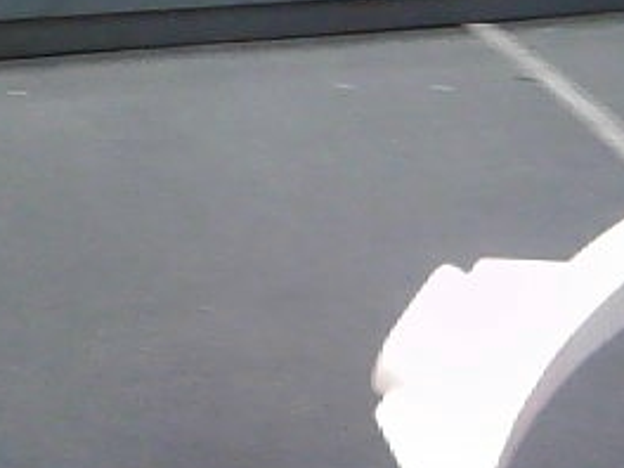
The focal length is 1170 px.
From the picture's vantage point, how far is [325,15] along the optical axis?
135.6 cm

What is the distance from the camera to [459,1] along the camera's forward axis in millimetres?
1360

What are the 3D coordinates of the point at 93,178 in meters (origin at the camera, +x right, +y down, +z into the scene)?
(-0.175, -0.045, 0.980)

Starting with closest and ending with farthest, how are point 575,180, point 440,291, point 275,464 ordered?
point 440,291 < point 275,464 < point 575,180

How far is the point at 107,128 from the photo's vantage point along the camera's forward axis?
1087 mm

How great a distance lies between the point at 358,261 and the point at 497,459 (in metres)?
0.67

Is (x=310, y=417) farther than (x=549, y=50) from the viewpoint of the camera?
No

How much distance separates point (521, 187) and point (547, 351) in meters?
0.77

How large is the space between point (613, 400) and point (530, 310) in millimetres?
497

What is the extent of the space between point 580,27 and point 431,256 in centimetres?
60.4

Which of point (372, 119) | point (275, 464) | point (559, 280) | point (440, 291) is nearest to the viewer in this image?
point (559, 280)

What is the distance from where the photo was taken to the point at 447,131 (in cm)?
103.5

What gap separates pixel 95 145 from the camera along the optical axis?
104.5 cm

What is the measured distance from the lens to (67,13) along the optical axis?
1.25m

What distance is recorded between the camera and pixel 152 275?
2.685ft

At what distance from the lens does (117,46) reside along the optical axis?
1.28 m

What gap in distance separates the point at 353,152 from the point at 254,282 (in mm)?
241

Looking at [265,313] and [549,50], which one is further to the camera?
[549,50]

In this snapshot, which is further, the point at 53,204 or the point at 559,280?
the point at 53,204

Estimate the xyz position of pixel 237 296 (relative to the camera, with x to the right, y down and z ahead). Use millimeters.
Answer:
(-48, 42, 782)

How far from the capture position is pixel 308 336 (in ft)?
2.39

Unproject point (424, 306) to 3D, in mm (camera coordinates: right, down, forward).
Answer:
(21, 13, 216)

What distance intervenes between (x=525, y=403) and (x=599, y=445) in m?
0.46
